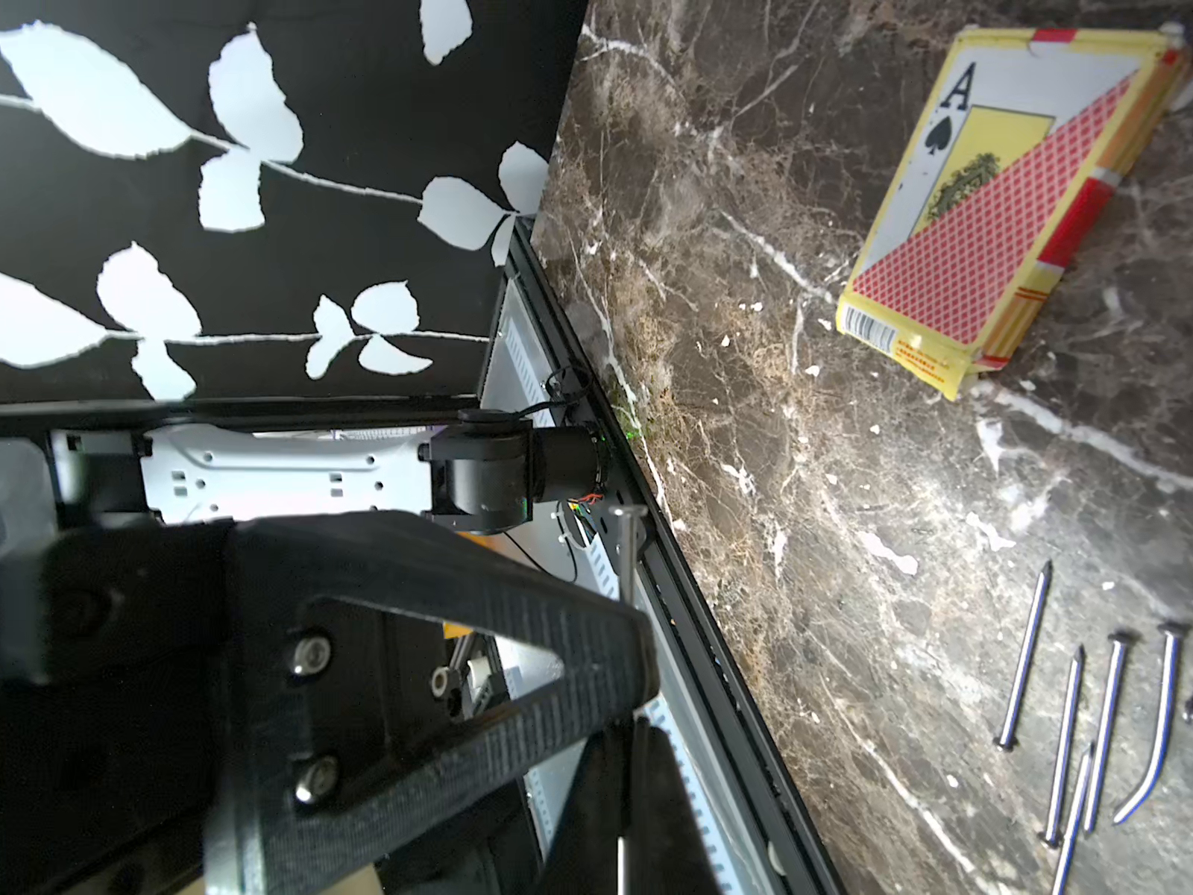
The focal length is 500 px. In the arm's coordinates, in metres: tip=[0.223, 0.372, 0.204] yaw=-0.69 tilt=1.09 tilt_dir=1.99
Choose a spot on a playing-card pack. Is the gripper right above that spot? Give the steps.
Playing-card pack: at (1046, 104)
Where the gripper would land: (1046, 592)
Error right in the picture: about 0.001 m
Error up in the picture: about 0.155 m
Picture right, in the arm's axes = (cos(yaw), sin(yaw)) = (cos(-0.69), sin(-0.69)) = (0.771, -0.637)
Picture up, in the arm's axes = (-sin(yaw), cos(yaw)) = (0.637, 0.771)
Move = error right * picture right + error up * picture up = 0.001 * (0.771, -0.637) + 0.155 * (0.637, 0.771) = (0.100, 0.119) m
Target = tip + move = (0.223, 0.372) + (0.100, 0.119) = (0.323, 0.491) m
Length of the move = sqrt(0.100^2 + 0.119^2) = 0.155 m
Lined up (within 0.02 m)? 0.155 >= 0.02, so no
